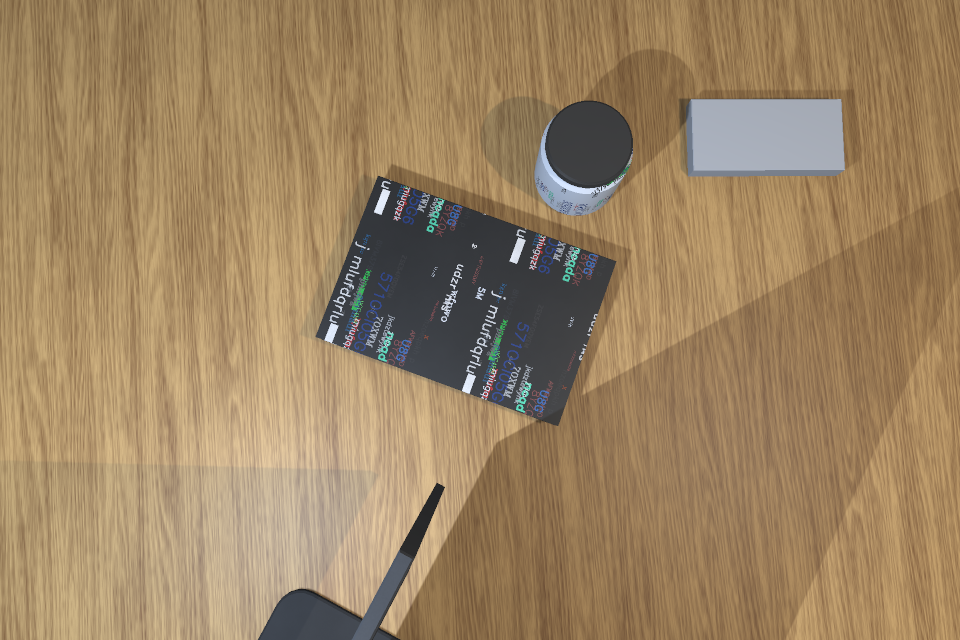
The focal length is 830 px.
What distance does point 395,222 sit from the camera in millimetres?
806

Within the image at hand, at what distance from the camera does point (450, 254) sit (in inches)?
31.60

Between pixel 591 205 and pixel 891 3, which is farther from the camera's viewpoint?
pixel 891 3

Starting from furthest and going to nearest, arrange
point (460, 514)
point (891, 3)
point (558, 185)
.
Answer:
1. point (891, 3)
2. point (460, 514)
3. point (558, 185)

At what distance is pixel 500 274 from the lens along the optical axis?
801mm

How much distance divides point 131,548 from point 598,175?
0.57m

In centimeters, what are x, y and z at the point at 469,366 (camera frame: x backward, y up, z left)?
(-79.1, -4.4, 1.0)

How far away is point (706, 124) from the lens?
2.705 ft

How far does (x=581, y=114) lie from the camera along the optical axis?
28.90 inches

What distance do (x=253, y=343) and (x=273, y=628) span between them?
27.4 cm

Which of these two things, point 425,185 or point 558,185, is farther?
point 425,185

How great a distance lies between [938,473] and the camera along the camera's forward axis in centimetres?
81.2

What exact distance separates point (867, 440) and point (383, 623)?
0.51 meters

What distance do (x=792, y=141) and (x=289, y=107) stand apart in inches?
20.02

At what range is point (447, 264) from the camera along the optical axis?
802 millimetres

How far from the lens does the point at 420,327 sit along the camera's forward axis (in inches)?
31.31

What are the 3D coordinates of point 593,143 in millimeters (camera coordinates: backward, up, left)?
(-731, 156, -100)
